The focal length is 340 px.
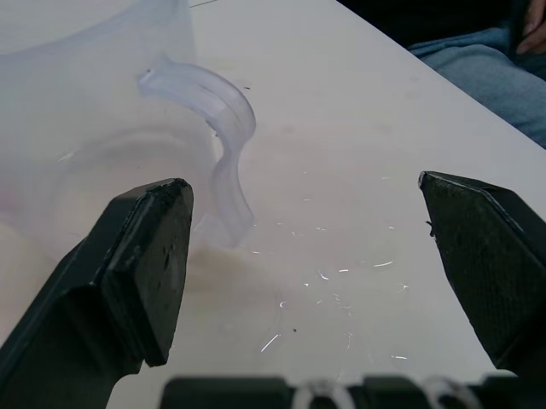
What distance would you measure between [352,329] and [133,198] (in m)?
0.109

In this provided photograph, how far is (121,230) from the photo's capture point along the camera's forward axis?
0.206ft

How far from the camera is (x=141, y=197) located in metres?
0.072

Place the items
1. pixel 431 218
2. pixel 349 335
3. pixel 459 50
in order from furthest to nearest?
pixel 459 50, pixel 349 335, pixel 431 218

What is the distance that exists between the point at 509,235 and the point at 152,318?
0.229 ft

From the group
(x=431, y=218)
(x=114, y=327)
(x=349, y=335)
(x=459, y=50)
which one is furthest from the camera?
(x=459, y=50)

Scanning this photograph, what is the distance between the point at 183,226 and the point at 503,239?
7.3cm

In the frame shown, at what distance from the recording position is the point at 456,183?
82mm

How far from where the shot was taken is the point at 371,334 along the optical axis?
0.139 metres

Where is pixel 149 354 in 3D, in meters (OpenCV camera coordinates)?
(-0.025, 0.030, 0.066)

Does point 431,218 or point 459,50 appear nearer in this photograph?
point 431,218

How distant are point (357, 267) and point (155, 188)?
0.111 metres

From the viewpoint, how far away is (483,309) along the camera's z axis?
7.0 cm

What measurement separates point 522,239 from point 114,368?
0.079m

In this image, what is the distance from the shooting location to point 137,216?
0.217 feet

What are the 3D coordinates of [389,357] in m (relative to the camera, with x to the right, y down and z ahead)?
(0.046, 0.062, 0.131)

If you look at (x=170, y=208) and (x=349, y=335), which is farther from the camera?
(x=349, y=335)

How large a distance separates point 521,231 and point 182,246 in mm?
74

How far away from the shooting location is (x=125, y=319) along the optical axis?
0.059m

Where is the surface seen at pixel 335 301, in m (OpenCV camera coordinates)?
(0.028, 0.044, 0.149)

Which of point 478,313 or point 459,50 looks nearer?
point 478,313

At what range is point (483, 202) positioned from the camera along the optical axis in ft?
0.234

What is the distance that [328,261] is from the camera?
0.161 metres
